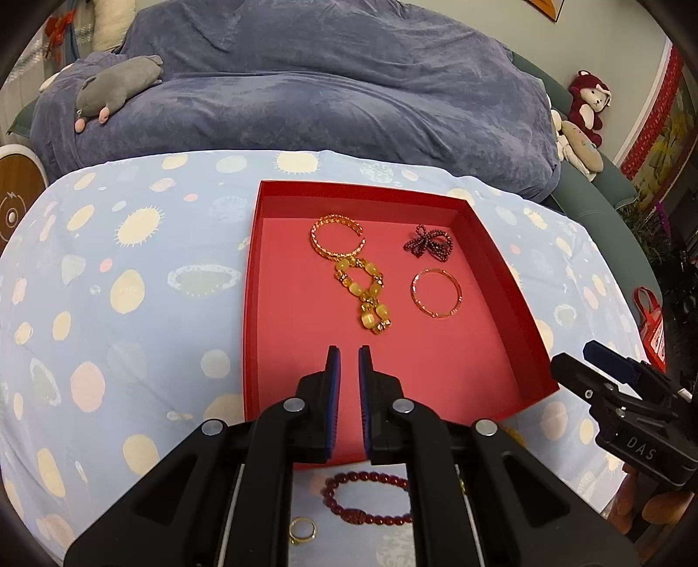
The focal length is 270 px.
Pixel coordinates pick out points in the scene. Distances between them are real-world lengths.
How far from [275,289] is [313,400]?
6.25 inches

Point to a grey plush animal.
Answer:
(118, 84)

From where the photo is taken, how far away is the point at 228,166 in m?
0.325

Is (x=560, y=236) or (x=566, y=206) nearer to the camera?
(x=560, y=236)

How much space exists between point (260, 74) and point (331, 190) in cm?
96.6

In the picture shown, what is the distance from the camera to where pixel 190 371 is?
0.172 m

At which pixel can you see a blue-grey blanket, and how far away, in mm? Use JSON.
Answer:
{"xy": [331, 91], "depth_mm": 708}

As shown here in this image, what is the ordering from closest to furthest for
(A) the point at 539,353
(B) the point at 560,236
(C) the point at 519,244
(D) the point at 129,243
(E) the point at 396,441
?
(E) the point at 396,441 < (A) the point at 539,353 < (D) the point at 129,243 < (C) the point at 519,244 < (B) the point at 560,236

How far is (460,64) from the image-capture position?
86.9cm

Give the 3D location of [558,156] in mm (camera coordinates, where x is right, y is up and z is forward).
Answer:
(1044, 634, 925)

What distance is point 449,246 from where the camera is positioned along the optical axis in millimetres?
297

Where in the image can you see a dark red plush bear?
(588, 104)

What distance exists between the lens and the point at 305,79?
747mm

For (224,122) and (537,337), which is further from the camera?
(224,122)

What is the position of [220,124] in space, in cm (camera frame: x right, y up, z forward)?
(-37.3, 46.1, 61.4)

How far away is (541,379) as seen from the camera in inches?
7.31

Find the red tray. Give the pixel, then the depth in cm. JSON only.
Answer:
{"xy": [488, 291], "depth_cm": 26.6}

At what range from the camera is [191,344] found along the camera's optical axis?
0.184 m

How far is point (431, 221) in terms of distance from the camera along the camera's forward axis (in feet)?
1.045

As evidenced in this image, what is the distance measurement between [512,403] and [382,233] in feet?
0.749

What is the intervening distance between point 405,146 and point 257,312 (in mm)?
760
